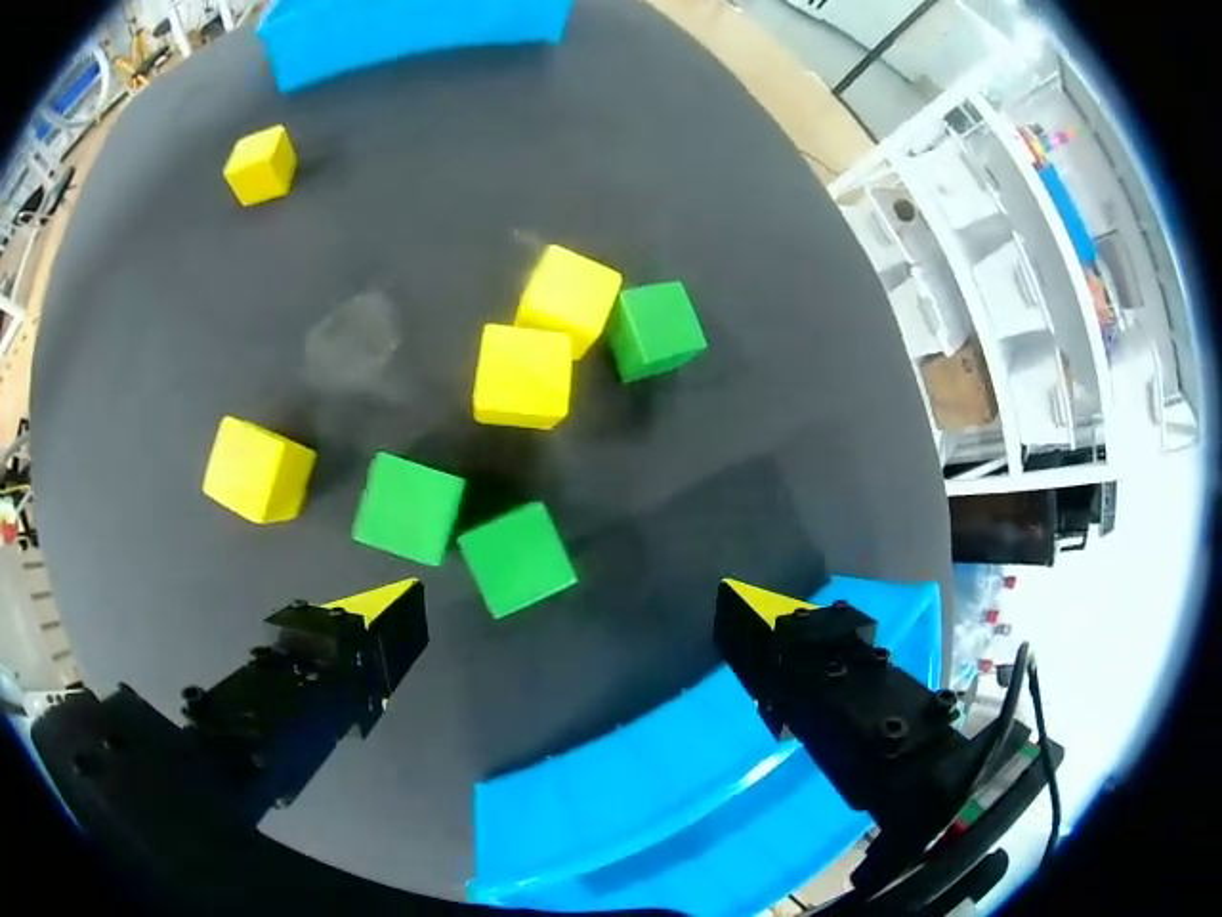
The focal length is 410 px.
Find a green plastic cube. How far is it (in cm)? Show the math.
Pixel: (516, 556)
Edge pixels: (473, 580), (560, 539)
Size in pixels = sqrt((560 - 473)**2 + (580 - 539)**2) = 96 px
Physical size ~ 3.0 cm
Depth = focal length * physical size / size in pixels = 410 * 3.0 / 96 = 12.8 cm
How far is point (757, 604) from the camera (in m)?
0.085
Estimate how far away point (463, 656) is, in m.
0.137
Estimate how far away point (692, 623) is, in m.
0.159
